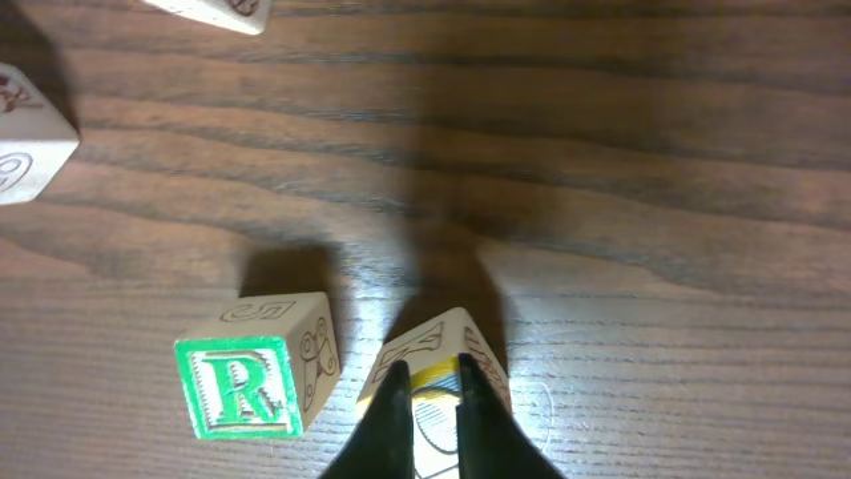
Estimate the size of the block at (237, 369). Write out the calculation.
Real size ≈ 4.2 cm
Opposite edges: (181, 375), (338, 361)
Size in the image = √((338 − 181)² + (375 − 361)²) = 158 px
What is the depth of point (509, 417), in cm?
6.8
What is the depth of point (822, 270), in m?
0.110
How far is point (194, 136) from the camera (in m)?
0.125
